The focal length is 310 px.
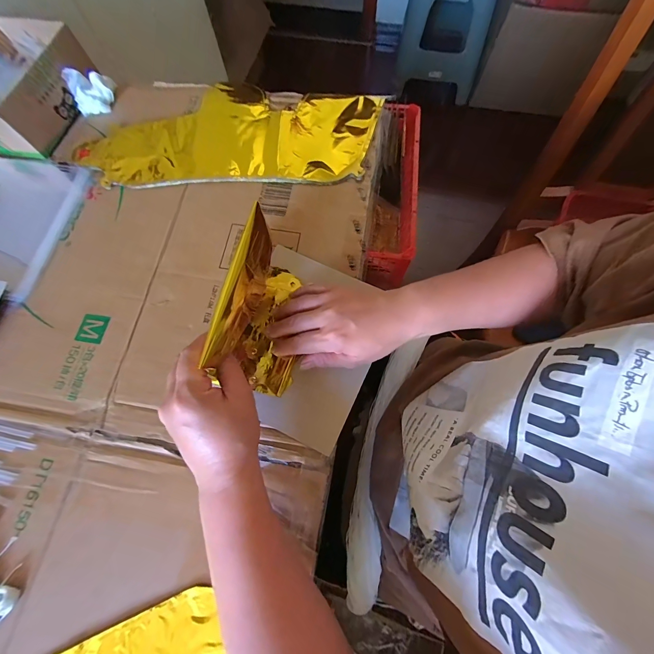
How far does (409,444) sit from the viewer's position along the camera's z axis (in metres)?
0.345

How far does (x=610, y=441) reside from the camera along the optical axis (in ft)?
0.581

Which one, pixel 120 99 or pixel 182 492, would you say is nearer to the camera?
pixel 182 492

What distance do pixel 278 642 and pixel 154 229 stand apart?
0.429 m

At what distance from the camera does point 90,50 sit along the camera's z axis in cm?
117.0

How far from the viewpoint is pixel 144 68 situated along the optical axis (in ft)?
4.065

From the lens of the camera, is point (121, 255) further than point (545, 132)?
No

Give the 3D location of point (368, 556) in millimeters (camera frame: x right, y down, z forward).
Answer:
(56, 309, 422)

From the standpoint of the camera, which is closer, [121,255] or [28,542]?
[28,542]

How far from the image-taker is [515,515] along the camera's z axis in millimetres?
187

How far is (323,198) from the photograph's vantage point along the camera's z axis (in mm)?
417

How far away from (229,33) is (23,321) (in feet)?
5.097

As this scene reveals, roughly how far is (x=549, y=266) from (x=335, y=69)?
192.6 centimetres

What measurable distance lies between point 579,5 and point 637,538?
191.8 centimetres

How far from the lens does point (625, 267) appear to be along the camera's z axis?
0.238 m

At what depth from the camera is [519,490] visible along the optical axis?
0.198m

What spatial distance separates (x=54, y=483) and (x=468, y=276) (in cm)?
46.8

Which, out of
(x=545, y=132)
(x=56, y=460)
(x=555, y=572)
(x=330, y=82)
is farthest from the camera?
(x=330, y=82)

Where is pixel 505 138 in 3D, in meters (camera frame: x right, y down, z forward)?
(0.870, -0.922, 1.530)

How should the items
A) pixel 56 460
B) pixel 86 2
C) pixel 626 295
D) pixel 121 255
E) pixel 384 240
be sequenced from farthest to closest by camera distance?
pixel 86 2
pixel 384 240
pixel 121 255
pixel 56 460
pixel 626 295

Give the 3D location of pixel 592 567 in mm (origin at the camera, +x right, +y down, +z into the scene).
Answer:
(129, 117, 152)

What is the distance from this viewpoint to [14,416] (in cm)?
33.7

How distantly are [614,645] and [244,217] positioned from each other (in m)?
0.449
